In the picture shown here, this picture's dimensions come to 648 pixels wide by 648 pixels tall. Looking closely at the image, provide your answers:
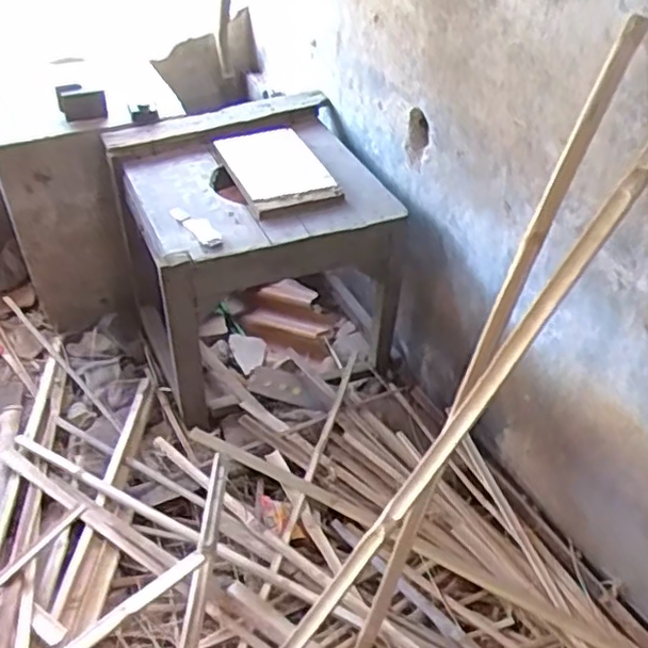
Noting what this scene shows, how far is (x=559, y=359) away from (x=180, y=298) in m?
0.571

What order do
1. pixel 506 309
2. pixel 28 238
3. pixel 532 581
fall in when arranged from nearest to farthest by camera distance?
pixel 506 309 → pixel 532 581 → pixel 28 238

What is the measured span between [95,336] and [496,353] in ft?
2.914

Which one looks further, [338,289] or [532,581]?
[338,289]

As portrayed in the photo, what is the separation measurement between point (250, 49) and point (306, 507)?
978 mm

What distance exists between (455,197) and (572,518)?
534 millimetres

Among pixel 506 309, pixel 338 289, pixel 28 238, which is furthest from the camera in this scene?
pixel 338 289

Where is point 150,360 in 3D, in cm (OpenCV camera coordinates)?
(-33.9, 7.2, 135.1)

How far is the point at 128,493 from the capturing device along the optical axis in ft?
3.707

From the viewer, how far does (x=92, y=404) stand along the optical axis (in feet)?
4.150

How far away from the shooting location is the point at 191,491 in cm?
113.8

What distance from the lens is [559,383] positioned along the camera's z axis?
1003 millimetres

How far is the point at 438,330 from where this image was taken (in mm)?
1251

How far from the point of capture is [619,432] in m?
0.921

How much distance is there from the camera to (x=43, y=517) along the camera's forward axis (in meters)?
1.091

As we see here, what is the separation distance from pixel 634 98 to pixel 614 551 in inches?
24.77

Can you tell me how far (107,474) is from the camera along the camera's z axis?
115.1 cm

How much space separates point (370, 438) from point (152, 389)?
0.408 meters

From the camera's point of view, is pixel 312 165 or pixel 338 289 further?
pixel 338 289

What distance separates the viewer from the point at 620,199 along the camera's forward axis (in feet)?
2.364

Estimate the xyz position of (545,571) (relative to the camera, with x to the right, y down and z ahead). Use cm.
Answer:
(32.8, 36.7, 102.3)

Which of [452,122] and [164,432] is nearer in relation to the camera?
[452,122]

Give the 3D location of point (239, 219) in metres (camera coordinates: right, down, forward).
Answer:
(-0.133, -0.164, 1.081)
